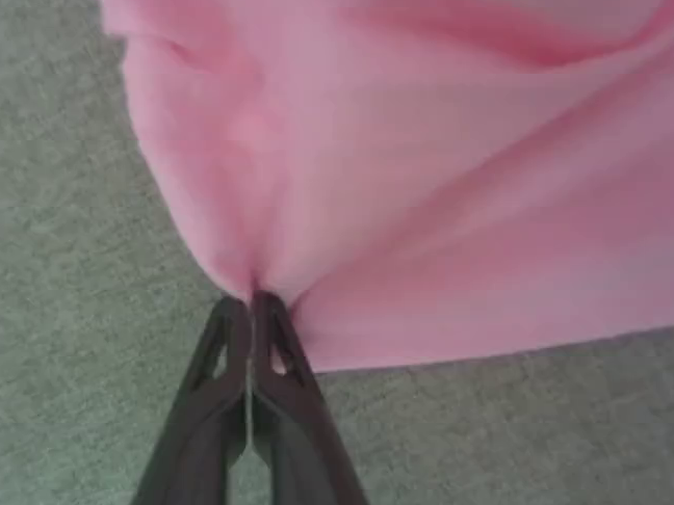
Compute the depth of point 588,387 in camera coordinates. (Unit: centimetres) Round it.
11 centimetres
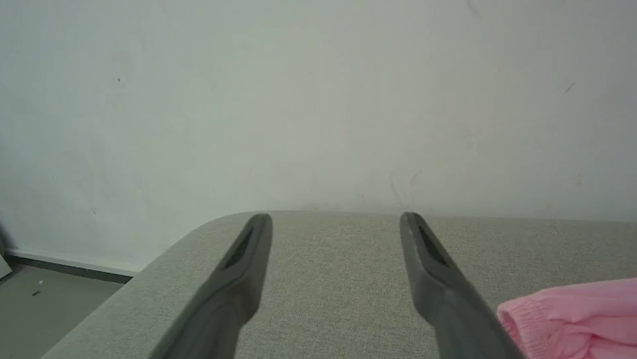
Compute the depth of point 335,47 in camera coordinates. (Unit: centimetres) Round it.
46 centimetres
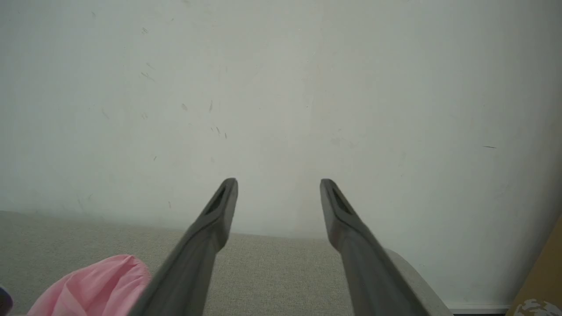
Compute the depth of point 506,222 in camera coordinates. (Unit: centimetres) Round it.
58 centimetres
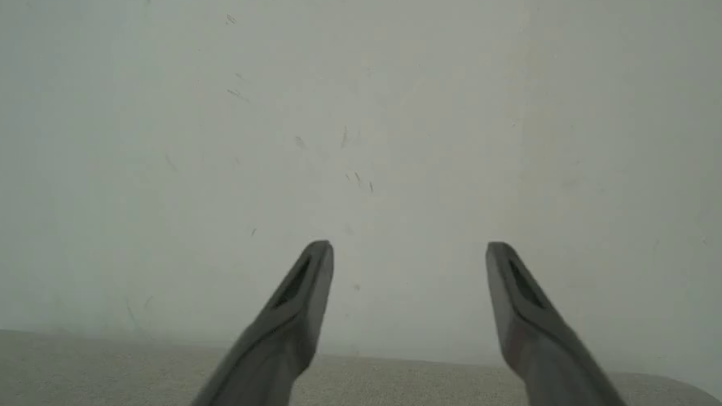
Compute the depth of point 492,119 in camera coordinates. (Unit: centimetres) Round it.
50 centimetres
